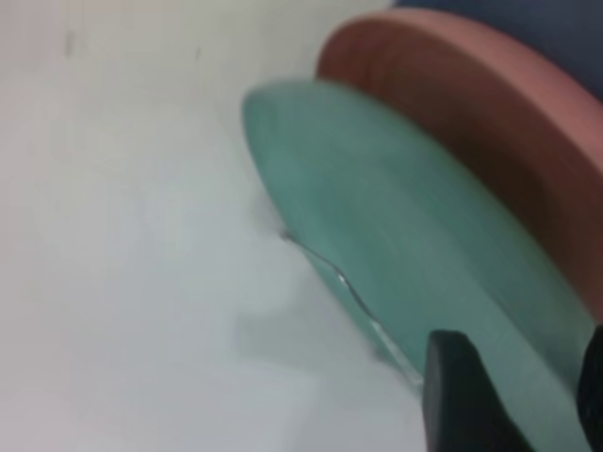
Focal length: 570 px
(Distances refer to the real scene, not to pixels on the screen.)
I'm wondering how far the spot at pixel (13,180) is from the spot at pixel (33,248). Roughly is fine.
Straight line: 4 cm.

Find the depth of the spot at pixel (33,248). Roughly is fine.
The camera is 31 cm from the spot at pixel (33,248).

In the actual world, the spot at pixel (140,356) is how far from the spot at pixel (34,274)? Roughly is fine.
My estimate is 7 cm.

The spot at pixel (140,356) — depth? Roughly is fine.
Somewhere near 32 cm.

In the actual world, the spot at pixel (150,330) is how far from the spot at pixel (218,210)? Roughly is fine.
approx 8 cm

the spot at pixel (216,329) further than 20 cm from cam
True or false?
true

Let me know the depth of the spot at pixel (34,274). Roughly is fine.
Somewhere near 31 cm.

